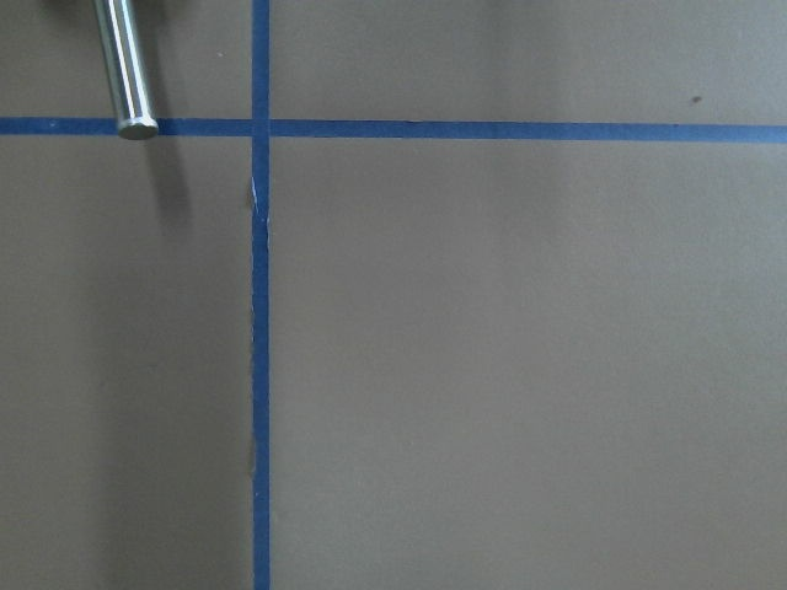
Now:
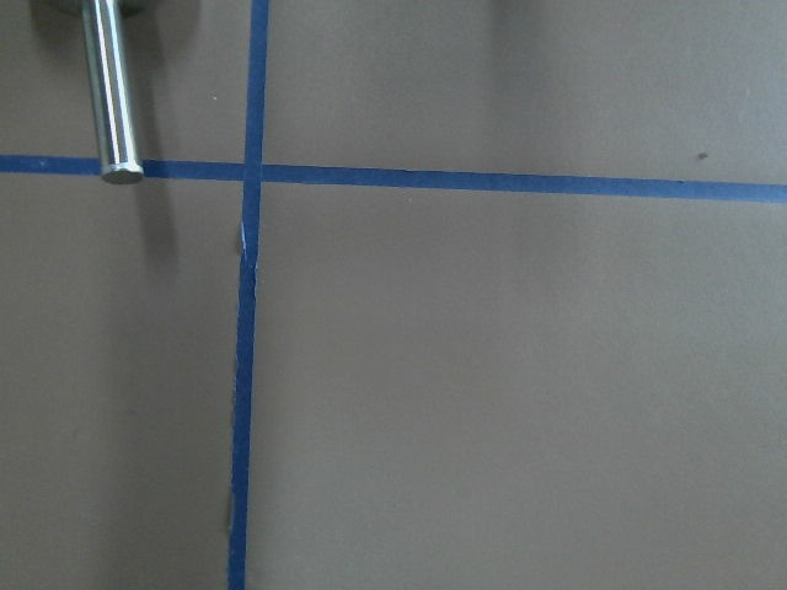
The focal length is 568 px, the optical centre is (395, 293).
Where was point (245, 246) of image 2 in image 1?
[256, 200]
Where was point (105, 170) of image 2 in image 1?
[120, 125]
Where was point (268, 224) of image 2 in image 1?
[278, 178]
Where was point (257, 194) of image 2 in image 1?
[266, 149]
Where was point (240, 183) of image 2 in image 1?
[249, 139]
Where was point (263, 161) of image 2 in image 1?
[271, 116]
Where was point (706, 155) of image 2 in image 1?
[700, 99]
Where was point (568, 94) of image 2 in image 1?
[566, 41]
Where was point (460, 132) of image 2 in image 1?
[462, 82]
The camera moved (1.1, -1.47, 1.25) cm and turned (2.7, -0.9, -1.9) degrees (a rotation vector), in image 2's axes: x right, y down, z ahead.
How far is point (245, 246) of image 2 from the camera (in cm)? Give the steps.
In image 1: (256, 200)
Lens distortion: small
Corrected for the turn = (256, 200) rotated by (-2.7, 0.9, 1.9) degrees = (269, 223)
Shift in x = 269 - 245 = 24 px
Pixels from centre = 269 - 395 = -126 px
Depth = (focal length * move right - pixels from centre * move ahead) / shift = (568 * 1.1 - (-126) * 1.25) / 24 = (624.8 - (-157.5)) / 24 = 782.3 / 24 = 32.6 cm
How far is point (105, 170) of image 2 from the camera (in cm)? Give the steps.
In image 1: (120, 125)
Lens distortion: small
Corrected for the turn = (120, 125) rotated by (-2.7, 0.9, 1.9) degrees = (140, 146)
Shift in x = 140 - 105 = 35 px
Pixels from centre = 140 - 395 = -255 px
Depth = (focal length * move right - pixels from centre * move ahead) / shift = (568 * 1.1 - (-255) * 1.25) / 35 = (624.8 - (-318.75)) / 35 = 943.55 / 35 = 27.0 cm
